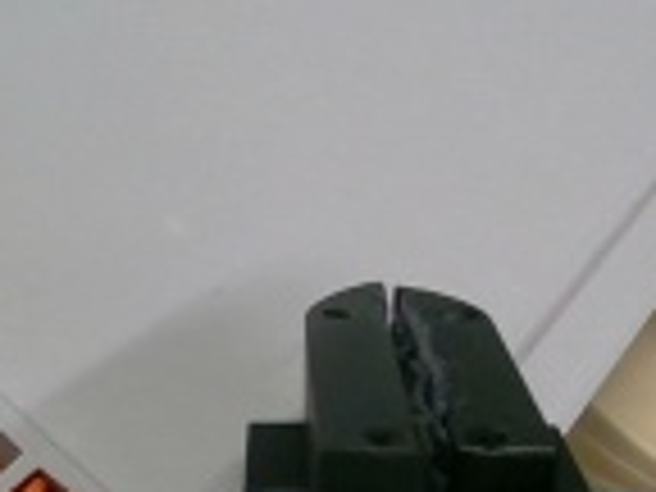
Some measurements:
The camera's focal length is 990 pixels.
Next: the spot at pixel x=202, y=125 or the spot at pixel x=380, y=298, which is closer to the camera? The spot at pixel x=380, y=298.
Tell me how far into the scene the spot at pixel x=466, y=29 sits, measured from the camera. 15.1 centimetres.
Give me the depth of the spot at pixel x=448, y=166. 13.7 centimetres.
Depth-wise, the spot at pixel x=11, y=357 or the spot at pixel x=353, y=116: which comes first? The spot at pixel x=11, y=357.
